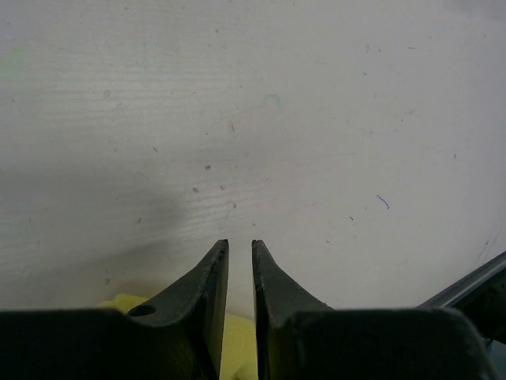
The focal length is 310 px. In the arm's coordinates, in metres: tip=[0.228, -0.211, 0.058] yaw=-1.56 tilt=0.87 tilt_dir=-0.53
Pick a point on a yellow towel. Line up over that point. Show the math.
Yellow towel: at (239, 342)
Going straight down, the gripper lands at: (201, 223)
Gap right in the picture ≈ 0.024 m
Gap up in the picture ≈ -0.085 m
Picture right, in the arm's axes = (cos(yaw), sin(yaw)) = (cos(-1.56), sin(-1.56)) = (0.011, -1.000)
Picture up, in the arm's axes = (-sin(yaw), cos(yaw)) = (1.000, 0.011)
Move = gap right * picture right + gap up * picture up = 0.024 * (0.011, -1.000) + (-0.085) * (1.000, 0.011) = (-0.085, -0.025) m
New position = tip + move = (0.228, -0.211) + (-0.085, -0.025) = (0.143, -0.236) m
Distance to move = sqrt((-0.085)^2 + (-0.025)^2) = 0.089 m
Lined up before the move (within 0.02 m)? 0.089 >= 0.02, so no
